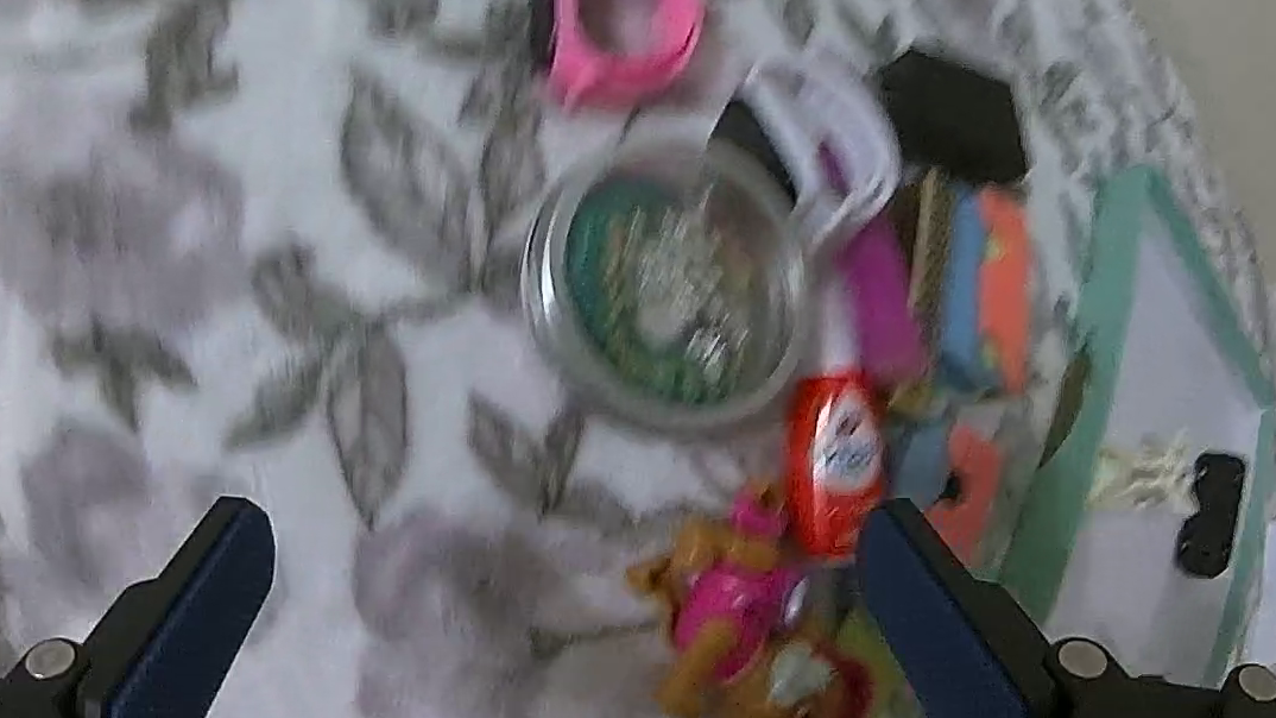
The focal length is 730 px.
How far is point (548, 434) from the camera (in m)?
0.177
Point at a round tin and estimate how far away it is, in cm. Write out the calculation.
Position in the image: (665, 259)
Opposite edges: (665, 140), (665, 432)
Size in pixels = 432 - 140 = 292 px
Physical size ≈ 6.7 cm
Depth = focal length × physical size / size in pixels = 730 × 6.7 / 292 = 16.8 cm
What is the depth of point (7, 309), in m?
0.138
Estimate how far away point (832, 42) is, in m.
0.235
